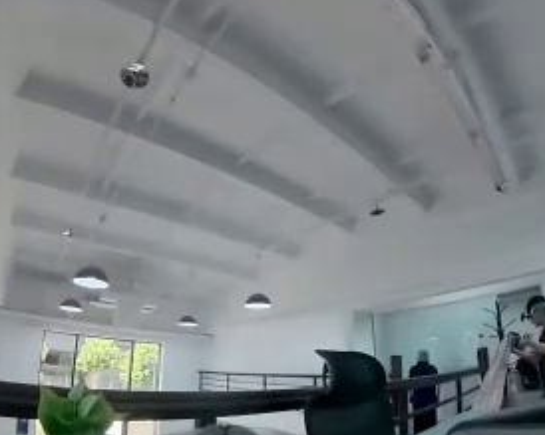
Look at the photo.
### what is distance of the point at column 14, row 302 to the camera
around 4.39m

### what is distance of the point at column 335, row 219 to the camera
around 5.07m

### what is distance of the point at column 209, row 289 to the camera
around 6.45m

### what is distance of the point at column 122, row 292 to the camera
around 5.56m

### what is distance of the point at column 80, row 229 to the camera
around 4.51m

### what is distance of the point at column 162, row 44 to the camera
around 2.43m

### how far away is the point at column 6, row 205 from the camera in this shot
around 3.62m

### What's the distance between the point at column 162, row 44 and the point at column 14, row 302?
around 5.50m

